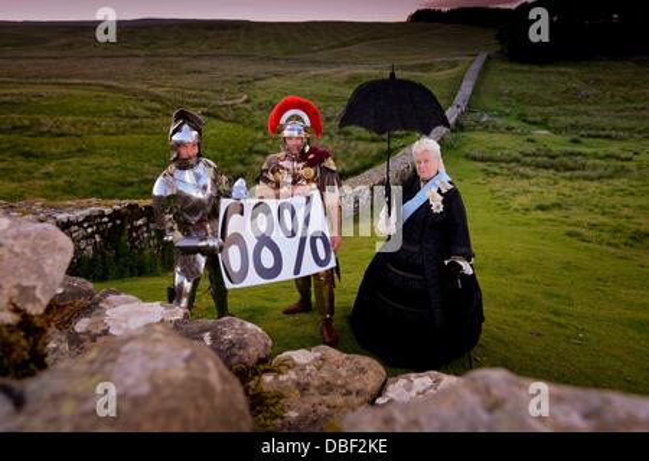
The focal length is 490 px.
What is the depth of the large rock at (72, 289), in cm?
385.9
